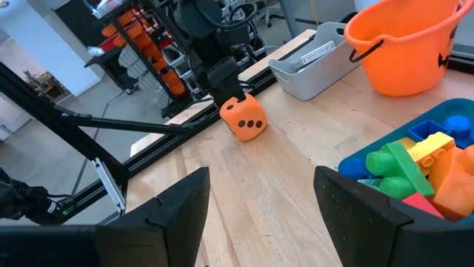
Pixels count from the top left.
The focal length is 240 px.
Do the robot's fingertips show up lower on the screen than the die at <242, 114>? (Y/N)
Y.
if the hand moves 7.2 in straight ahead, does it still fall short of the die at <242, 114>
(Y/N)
Y.
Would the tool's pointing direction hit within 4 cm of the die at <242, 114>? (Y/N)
N.
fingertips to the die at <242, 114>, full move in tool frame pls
0.1 in left; 3.3 in down; 15.7 in forward.
